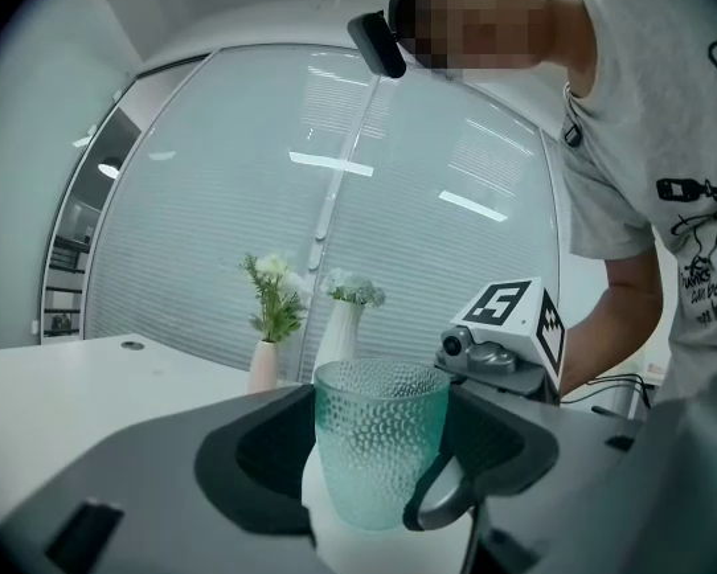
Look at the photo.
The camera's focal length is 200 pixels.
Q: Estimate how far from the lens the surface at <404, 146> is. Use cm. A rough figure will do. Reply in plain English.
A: From where the picture was taken, the surface at <404, 146> is about 71 centimetres away.
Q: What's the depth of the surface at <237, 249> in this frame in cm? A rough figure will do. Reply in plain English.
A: Relative to the camera, the surface at <237, 249> sits at a depth of 61 centimetres.
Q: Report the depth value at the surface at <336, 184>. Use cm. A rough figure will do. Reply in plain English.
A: From the viewpoint of this photo, the surface at <336, 184> is 66 centimetres away.
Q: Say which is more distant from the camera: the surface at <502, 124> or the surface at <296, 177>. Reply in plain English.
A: Looking at the surface at <502, 124> and the surface at <296, 177>, the one further back is the surface at <502, 124>.
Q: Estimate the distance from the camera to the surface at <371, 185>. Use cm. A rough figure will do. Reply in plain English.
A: The camera is separated from the surface at <371, 185> by 68 centimetres.
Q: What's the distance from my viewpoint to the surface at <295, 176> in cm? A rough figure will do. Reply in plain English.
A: The camera is separated from the surface at <295, 176> by 65 centimetres.
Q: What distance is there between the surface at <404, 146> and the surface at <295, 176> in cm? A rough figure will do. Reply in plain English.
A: The surface at <404, 146> and the surface at <295, 176> are 45 centimetres apart.
